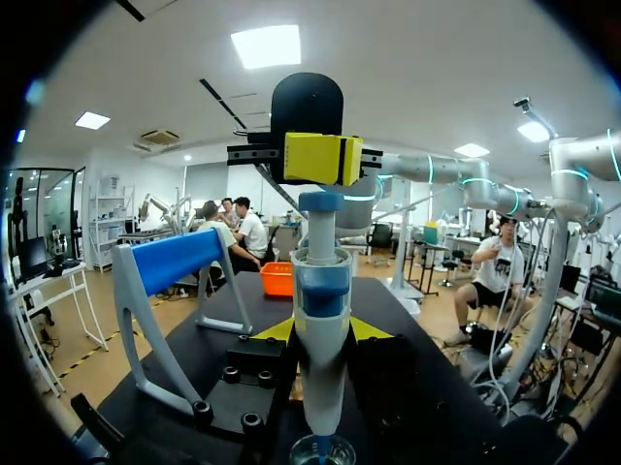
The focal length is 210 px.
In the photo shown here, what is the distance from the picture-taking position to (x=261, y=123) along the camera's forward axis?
3100 millimetres

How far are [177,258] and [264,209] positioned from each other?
550.1 centimetres

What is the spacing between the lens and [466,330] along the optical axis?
4.807 ft

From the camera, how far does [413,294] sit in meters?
2.43

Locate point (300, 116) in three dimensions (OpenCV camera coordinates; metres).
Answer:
(-0.018, -0.114, 0.161)

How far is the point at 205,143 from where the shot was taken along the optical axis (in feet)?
11.71

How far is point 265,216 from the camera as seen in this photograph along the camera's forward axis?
5.55 m

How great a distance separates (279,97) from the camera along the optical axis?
150 millimetres

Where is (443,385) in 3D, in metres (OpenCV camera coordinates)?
(0.246, 0.285, 0.282)

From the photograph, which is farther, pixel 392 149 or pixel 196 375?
pixel 392 149

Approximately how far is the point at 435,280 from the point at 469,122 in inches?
110.03

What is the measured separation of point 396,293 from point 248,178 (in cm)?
487.3

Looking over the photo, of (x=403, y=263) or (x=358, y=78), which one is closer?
(x=358, y=78)

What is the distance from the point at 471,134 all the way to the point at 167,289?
532.5 centimetres

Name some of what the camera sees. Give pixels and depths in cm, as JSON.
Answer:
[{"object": "blue top bar", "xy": [176, 263], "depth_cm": 27.0}]

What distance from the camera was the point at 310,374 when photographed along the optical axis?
9.7 centimetres

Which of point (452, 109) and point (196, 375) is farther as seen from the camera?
point (452, 109)

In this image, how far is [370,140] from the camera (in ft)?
12.72
